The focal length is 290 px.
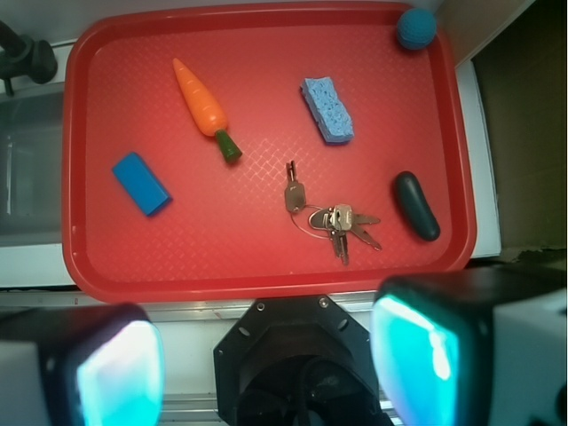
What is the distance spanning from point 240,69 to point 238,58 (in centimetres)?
1.4

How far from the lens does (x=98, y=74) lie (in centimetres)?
30.2

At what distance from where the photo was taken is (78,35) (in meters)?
0.306

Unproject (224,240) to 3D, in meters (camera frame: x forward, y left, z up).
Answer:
(0.293, 0.046, -0.023)

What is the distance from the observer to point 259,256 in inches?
11.52

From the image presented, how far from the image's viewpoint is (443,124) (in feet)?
0.997

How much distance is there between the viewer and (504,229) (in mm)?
305

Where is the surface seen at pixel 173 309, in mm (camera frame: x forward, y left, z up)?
(293, 97, -93)

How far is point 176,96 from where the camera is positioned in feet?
0.993

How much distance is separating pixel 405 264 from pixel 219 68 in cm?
28.1

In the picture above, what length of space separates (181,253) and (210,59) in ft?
0.675

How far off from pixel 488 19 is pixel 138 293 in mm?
418

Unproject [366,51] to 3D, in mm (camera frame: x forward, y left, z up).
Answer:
(311, -105, 181)

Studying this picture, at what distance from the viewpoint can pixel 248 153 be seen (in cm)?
30.0

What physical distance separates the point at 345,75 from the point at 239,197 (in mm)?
173

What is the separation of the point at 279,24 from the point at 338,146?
149 mm

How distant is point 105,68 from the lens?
302mm

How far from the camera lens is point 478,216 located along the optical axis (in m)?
0.308
